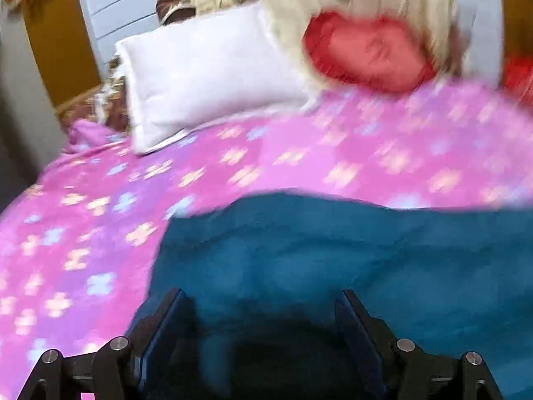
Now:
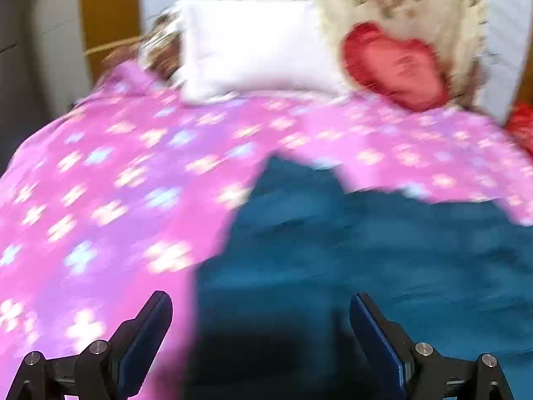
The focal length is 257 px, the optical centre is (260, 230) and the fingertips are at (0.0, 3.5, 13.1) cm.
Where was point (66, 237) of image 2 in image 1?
[30, 328]
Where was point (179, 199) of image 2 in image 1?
[115, 282]
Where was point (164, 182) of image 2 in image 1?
[103, 263]
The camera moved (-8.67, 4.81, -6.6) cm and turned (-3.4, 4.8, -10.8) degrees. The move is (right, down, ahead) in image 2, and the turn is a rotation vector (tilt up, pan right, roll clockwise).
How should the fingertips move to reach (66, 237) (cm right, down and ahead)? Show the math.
Match in image 1: (30, 328)
Lens distortion: too large to triangulate
Depth ~ 24.6 cm
Right of the camera ~ -23.6 cm
Down from the camera ~ 0.9 cm
Offset = (right, down, depth) - fingertips = (-23.6, 0.9, 24.6) - (0.0, 3.5, 13.1) = (-23.6, -2.6, 11.5) cm
Would closing now pinch that exact spot? no
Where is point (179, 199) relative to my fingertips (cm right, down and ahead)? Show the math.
Match in image 1: (115, 282)
Lens distortion: too large to triangulate
Depth ~ 29.5 cm
Right of the camera ~ -9.7 cm
Down from the camera ~ -3.7 cm
Offset = (right, down, depth) - fingertips = (-9.7, -3.7, 29.5) - (0.0, 3.5, 13.1) = (-9.7, -7.2, 16.4) cm
Would closing now pinch that exact spot? no
